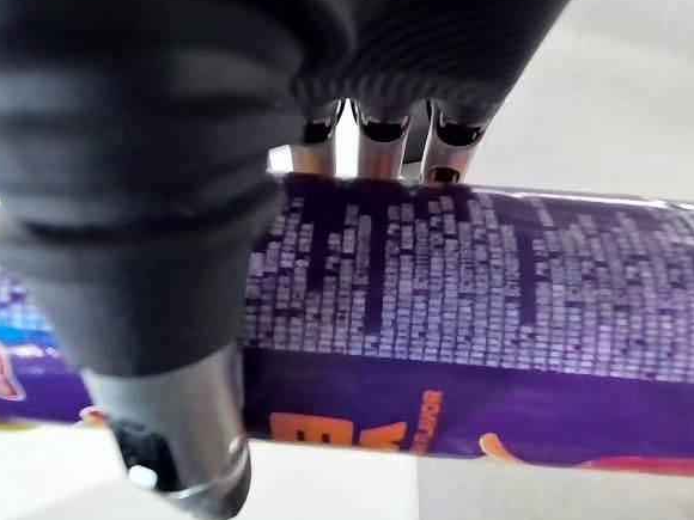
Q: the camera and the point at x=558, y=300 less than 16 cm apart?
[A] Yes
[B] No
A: A
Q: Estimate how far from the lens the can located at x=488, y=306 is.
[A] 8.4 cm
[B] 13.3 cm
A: A
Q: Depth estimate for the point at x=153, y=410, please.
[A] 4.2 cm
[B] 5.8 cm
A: B
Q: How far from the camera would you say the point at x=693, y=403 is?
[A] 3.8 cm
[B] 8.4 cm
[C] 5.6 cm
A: B
